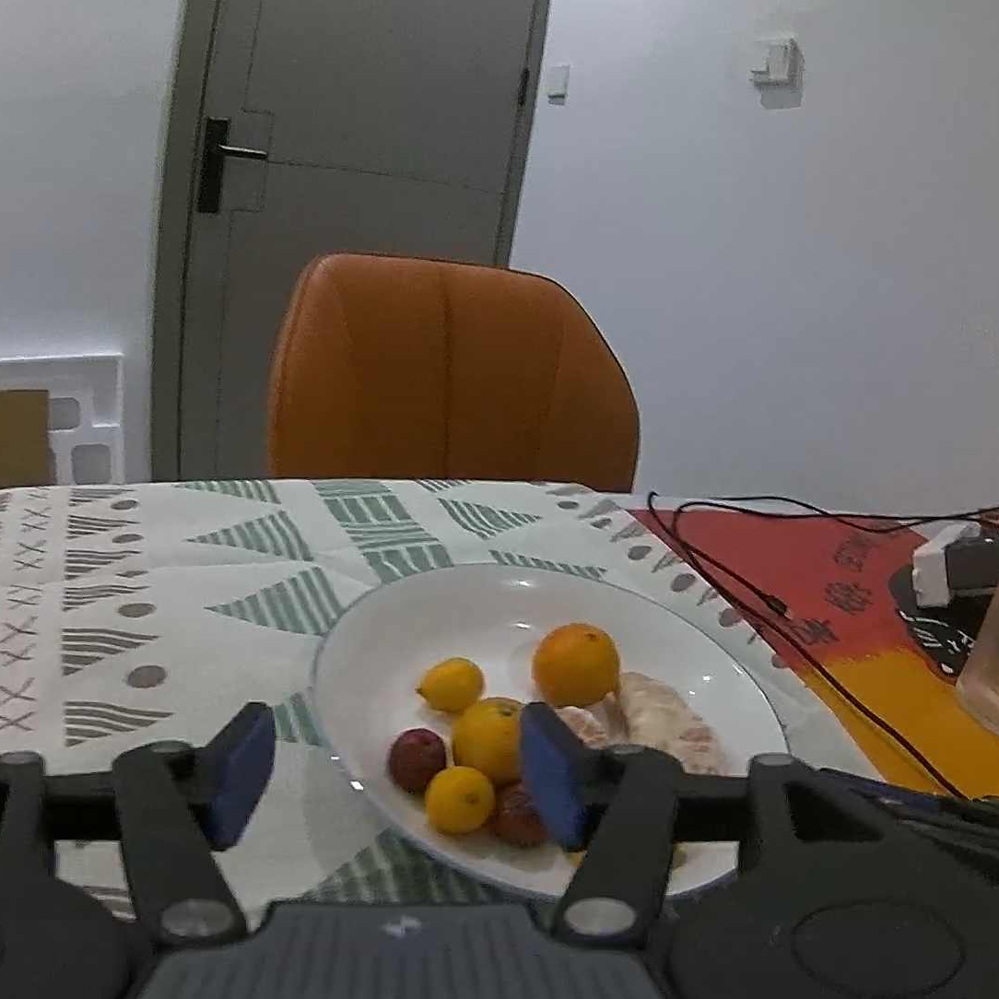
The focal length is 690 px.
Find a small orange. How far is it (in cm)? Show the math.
Location: (573, 664)
Opposite edges: (532, 666), (619, 663)
Span in the image = sqrt((619 - 532)^2 + (666 - 663)^2) = 87 px
Actual span ≈ 4.1 cm
Distance = focal length * actual span / span in the image = 690 * 4.1 / 87 = 32.5 cm
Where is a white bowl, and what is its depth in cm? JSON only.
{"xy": [487, 615], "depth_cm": 34.5}
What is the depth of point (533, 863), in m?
0.234
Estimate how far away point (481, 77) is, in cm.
142.3
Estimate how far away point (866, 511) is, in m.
0.795
